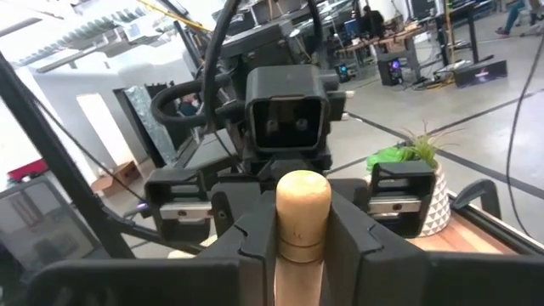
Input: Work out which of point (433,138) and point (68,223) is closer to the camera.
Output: Point (68,223), I think.
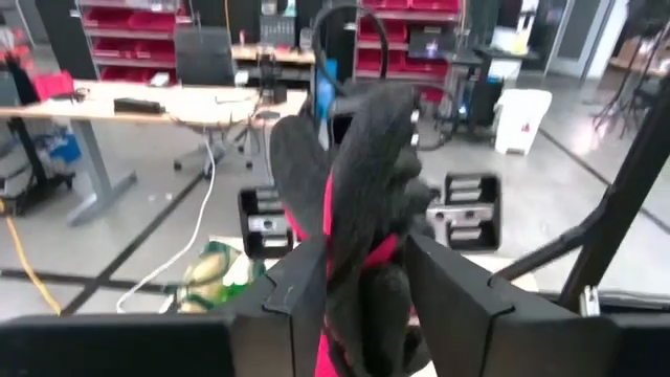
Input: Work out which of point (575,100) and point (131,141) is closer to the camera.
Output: Point (131,141), I think.
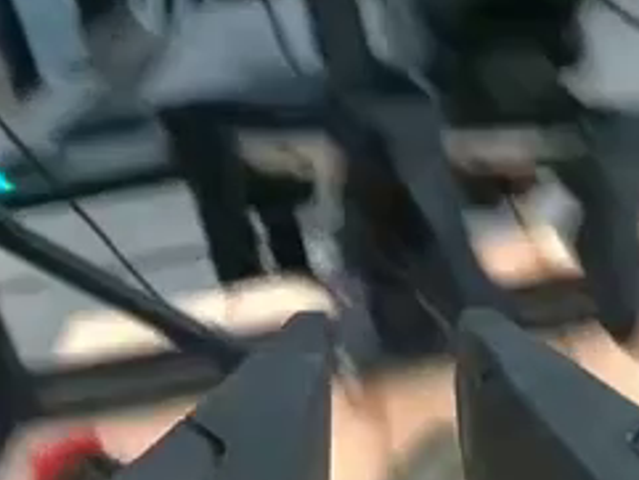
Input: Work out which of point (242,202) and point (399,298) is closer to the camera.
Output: Point (399,298), I think.
